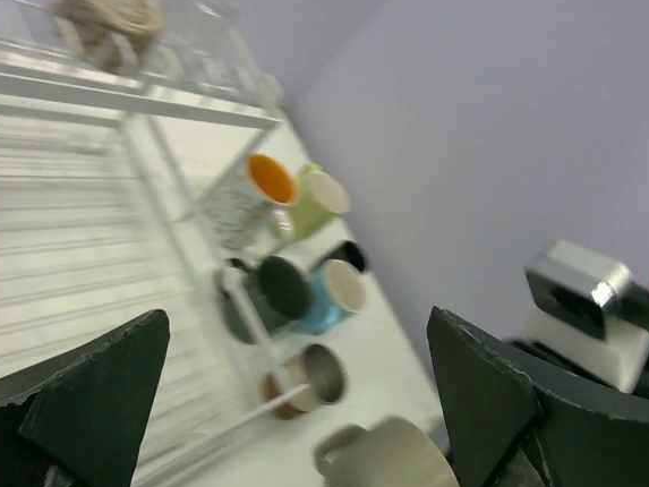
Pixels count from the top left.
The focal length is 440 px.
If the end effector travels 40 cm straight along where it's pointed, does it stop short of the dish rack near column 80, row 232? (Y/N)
N
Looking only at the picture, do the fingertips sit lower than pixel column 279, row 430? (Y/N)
N
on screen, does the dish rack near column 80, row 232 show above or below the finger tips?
above
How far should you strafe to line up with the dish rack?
26.0 cm left
